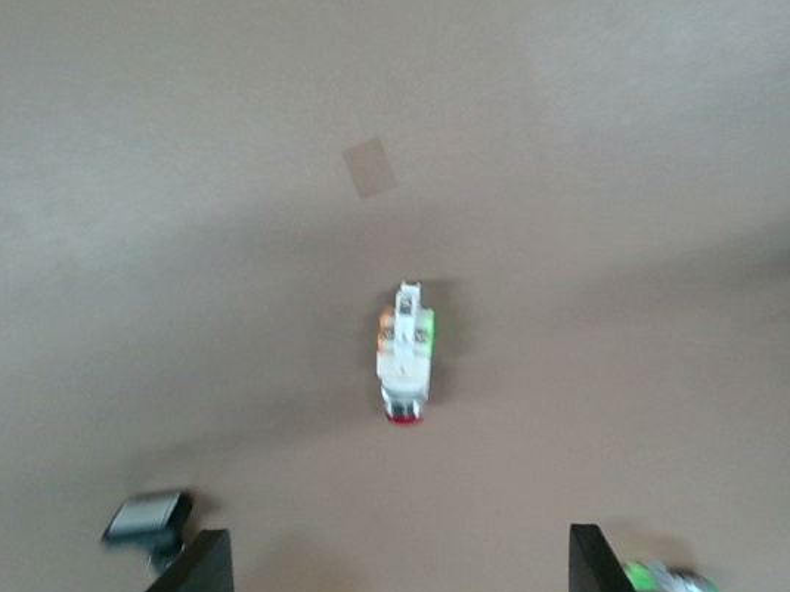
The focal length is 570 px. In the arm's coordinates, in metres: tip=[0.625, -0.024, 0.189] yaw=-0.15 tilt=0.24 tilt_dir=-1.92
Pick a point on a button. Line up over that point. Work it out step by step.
Button: pixel (405, 355)
Going straight down, the gripper lands at: (438, 321)
Error right in the image: about -0.018 m
Error up in the image: about -0.011 m
Image right, in the arm's axes = (cos(yaw), sin(yaw)) = (cos(-0.15), sin(-0.15)) = (0.989, -0.149)
Image up, in the arm's axes = (-sin(yaw), cos(yaw)) = (0.149, 0.989)
Move = error right * image right + error up * image up = -0.018 * (0.989, -0.149) + (-0.011) * (0.149, 0.989) = (-0.019, -0.008) m
Goal = tip + move = (0.625, -0.024) + (-0.019, -0.008) = (0.606, -0.032) m
Distance to move = sqrt((-0.019)^2 + (-0.008)^2) = 0.021 m
Lined up already (within 0.02 m)? 0.021 >= 0.02, so no
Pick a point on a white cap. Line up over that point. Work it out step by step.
White cap: pixel (148, 517)
Going straight down, the gripper lands at: (438, 321)
Error right in the image: about -0.198 m
Error up in the image: about -0.131 m
Image right, in the arm's axes = (cos(yaw), sin(yaw)) = (cos(-0.15), sin(-0.15)) = (0.989, -0.149)
Image up, in the arm's axes = (-sin(yaw), cos(yaw)) = (0.149, 0.989)
Move = error right * image right + error up * image up = -0.198 * (0.989, -0.149) + (-0.131) * (0.149, 0.989) = (-0.215, -0.100) m
Goal = tip + move = (0.625, -0.024) + (-0.215, -0.100) = (0.410, -0.124) m
Distance to move = sqrt((-0.215)^2 + (-0.100)^2) = 0.237 m
Lined up already (within 0.02 m)? 0.237 >= 0.02, so no
